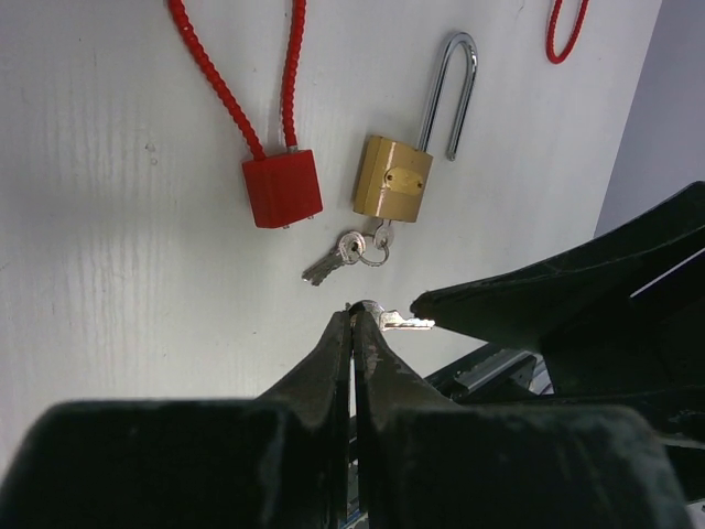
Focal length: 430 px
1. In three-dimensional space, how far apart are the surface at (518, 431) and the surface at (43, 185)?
17.0 cm.
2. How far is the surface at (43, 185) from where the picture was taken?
14.5 cm.
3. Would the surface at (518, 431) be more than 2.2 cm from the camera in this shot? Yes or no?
Yes.
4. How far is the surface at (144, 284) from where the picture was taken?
18.1 cm.
